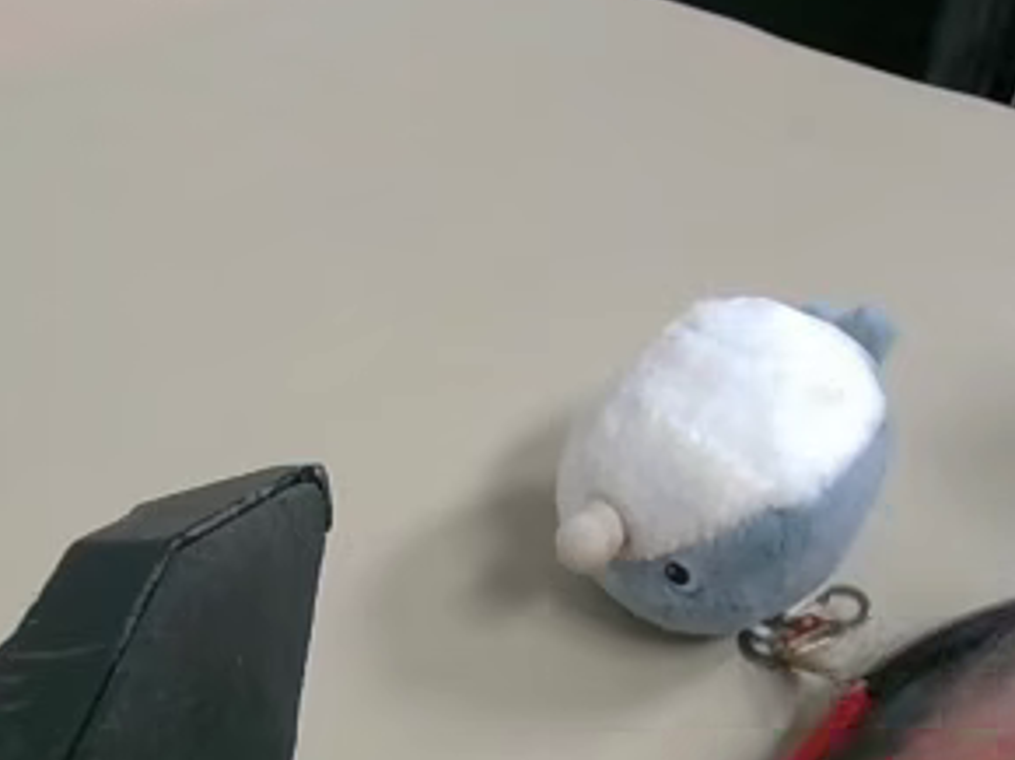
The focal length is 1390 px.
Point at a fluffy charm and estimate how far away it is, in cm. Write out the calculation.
Location: (726, 467)
Edges: (717, 636), (727, 299)
Size in the image = sqrt((727 - 717)^2 + (636 - 299)^2) = 337 px
Real size ≈ 7.0 cm
Distance from the camera = focal length * real size / size in the image = 1390 * 7.0 / 337 = 28.9 cm
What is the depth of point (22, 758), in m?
0.06
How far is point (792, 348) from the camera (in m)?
0.29
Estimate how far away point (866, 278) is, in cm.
45.0
